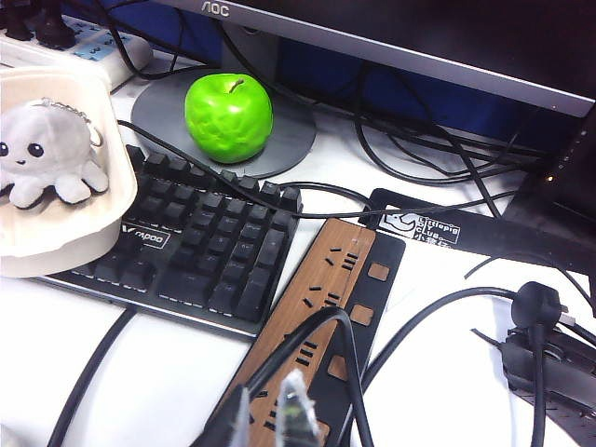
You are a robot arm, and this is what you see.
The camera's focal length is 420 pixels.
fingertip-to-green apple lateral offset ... Left: 6.1 centimeters.
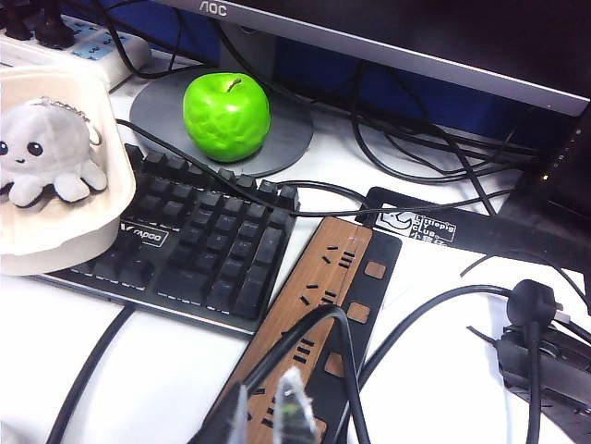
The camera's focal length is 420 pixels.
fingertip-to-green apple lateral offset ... Left: 6.1 centimeters.
